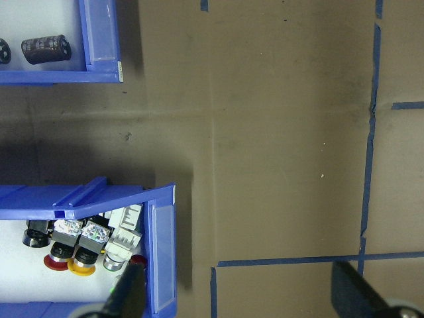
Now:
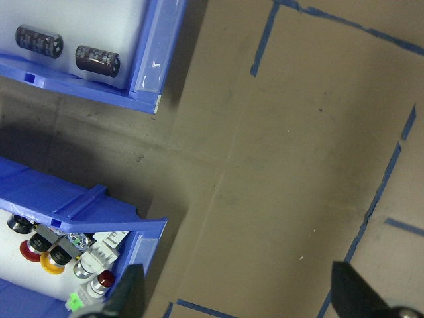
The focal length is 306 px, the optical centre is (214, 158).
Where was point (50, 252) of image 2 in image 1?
[74, 257]
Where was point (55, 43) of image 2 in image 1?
[1, 47]
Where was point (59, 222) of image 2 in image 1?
[62, 211]
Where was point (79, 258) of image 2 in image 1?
[104, 251]
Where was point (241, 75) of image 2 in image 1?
[193, 14]
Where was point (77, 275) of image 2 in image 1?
[110, 269]
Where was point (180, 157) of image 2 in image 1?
[165, 120]
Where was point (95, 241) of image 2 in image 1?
[112, 229]
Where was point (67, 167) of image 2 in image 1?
[62, 172]
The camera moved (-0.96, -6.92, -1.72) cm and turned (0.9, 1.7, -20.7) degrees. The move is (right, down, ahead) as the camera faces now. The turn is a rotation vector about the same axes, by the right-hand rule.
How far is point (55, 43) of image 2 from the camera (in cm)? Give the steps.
In image 1: (1, 47)
Lens distortion: small
Corrected for the turn = (1, 47) rotated by (-0.9, -1.7, 20.7) degrees = (42, -20)
Disparity in y = -20 - 43 = -63 px
Pixels from centre = -20 - 158 = -178 px
Depth = (focal length * move down - pixels from centre * move ahead) / disparity = (306 * (-6.92) - (-178) * (-1.72)) / (-63) = (-2117.52 - 306.16) / (-63) = -2423.68 / (-63) = 38.5 cm
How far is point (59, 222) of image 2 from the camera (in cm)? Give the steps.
In image 1: (62, 211)
Lens distortion: small
Corrected for the turn = (62, 211) rotated by (-0.9, -1.7, 20.7) degrees = (40, 157)
Disparity in y = 157 - 222 = -65 px
Pixels from centre = 157 - 158 = -1 px
Depth = (focal length * move down - pixels from centre * move ahead) / disparity = (306 * (-6.92) - (-1) * (-1.72)) / (-65) = (-2117.52 - 1.72) / (-65) = -2119.24 / (-65) = 32.6 cm
